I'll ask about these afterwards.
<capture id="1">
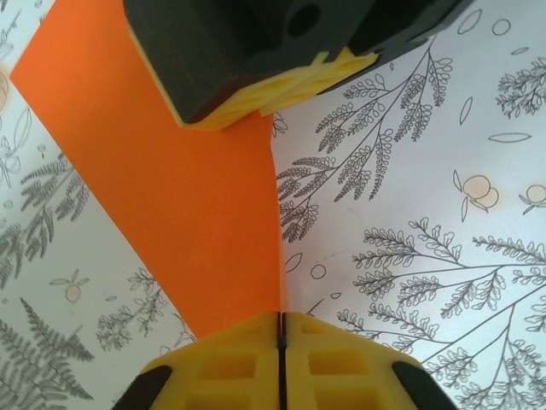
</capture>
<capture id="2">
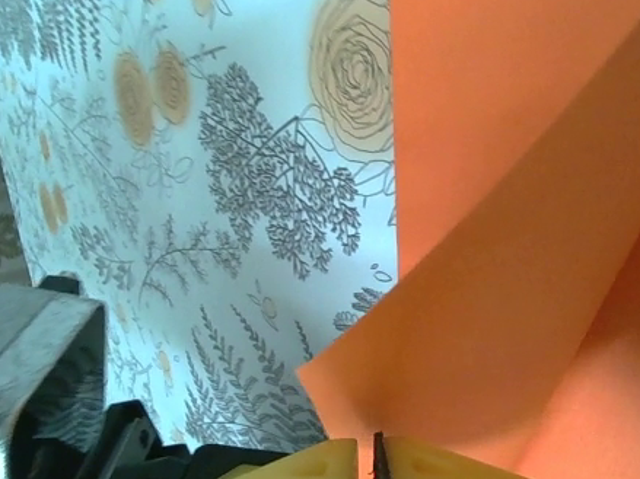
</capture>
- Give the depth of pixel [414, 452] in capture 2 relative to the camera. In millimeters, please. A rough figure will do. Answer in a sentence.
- Pixel [414, 452] in capture 2 appears at a camera distance of 81 mm.
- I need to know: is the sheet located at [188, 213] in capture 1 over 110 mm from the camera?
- yes
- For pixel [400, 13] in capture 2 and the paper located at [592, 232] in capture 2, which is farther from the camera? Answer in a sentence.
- Seen from the camera, of pixel [400, 13] in capture 2 and the paper located at [592, 232] in capture 2 the further one is pixel [400, 13] in capture 2.
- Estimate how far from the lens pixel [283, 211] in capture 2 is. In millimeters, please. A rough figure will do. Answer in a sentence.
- Relative to the camera, pixel [283, 211] in capture 2 sits at a depth of 172 mm.
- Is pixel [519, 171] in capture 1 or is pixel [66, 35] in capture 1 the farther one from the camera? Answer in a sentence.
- Between pixel [519, 171] in capture 1 and pixel [66, 35] in capture 1, the one lying at greater depth is pixel [66, 35] in capture 1.
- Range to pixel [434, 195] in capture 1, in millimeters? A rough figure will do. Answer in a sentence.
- The estimated depth of pixel [434, 195] in capture 1 from the camera is 129 mm.
